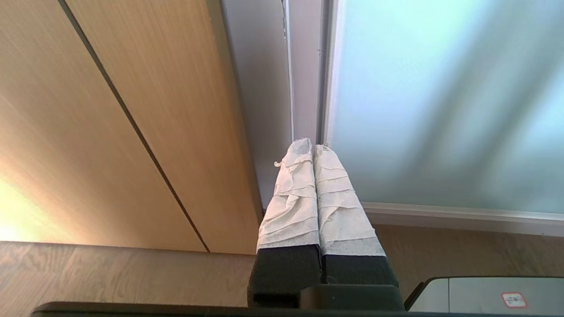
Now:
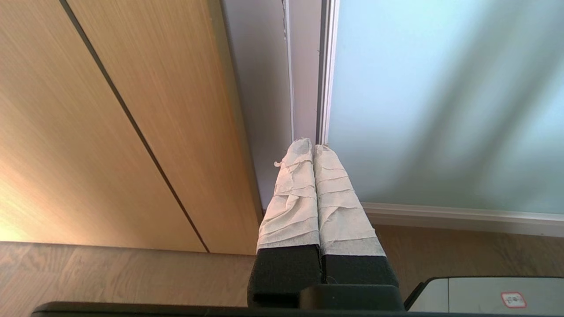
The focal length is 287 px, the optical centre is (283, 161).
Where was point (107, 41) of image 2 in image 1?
[106, 41]
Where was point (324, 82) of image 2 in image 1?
[324, 82]
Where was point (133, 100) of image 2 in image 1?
[132, 100]
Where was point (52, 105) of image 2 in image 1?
[51, 105]
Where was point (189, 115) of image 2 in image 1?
[189, 115]
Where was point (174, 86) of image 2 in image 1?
[174, 86]
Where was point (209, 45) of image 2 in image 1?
[209, 45]
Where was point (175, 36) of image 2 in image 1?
[174, 36]
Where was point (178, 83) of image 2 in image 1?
[178, 84]
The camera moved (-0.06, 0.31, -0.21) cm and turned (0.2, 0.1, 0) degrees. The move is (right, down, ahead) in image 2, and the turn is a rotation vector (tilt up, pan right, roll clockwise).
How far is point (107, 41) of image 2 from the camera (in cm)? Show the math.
Match in image 1: (106, 41)
Lens distortion: small
With the camera's turn undone = (106, 41) rotated by (-0.2, -0.1, 0) degrees = (106, 42)
Disparity in x = 106 − 107 = -1 px, too small to triangulate
Depth ≈ 50.9 cm
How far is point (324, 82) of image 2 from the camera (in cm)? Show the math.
Match in image 1: (324, 82)
Lens distortion: small
With the camera's turn undone = (324, 82) rotated by (-0.2, -0.1, 0) degrees = (323, 83)
Disparity in x = 323 − 324 = -1 px, too small to triangulate
Depth ≈ 70.5 cm
